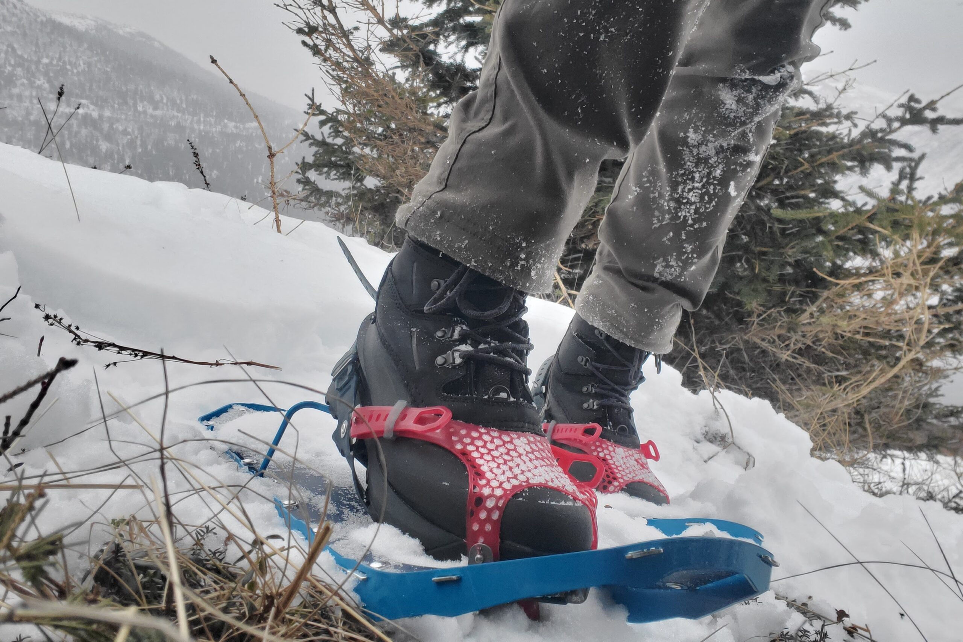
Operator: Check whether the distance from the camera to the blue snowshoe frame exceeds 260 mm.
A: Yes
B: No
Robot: A
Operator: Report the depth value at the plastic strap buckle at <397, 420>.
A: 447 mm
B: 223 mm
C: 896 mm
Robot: A
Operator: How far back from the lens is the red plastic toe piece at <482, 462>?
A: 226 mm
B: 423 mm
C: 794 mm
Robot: B
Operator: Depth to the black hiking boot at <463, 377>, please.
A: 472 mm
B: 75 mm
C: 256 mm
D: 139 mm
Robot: A
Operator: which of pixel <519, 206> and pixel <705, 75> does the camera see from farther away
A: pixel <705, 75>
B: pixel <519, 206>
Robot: A
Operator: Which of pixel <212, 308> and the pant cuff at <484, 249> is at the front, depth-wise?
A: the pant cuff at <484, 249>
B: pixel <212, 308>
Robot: A
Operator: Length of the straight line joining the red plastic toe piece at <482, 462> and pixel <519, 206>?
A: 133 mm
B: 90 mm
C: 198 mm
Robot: C
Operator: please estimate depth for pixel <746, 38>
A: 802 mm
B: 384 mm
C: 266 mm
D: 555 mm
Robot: D
